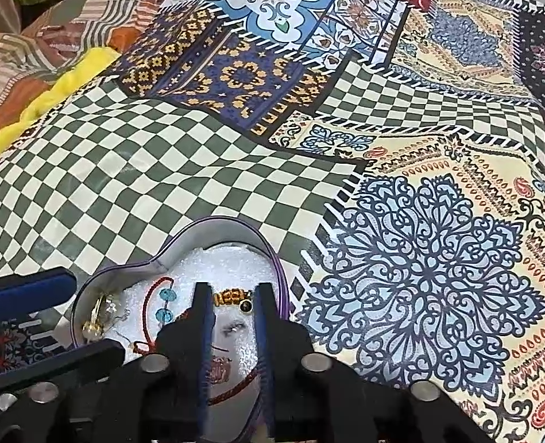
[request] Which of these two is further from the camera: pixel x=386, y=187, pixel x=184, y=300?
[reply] Pixel x=386, y=187.
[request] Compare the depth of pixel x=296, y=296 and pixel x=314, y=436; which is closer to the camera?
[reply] Pixel x=314, y=436.
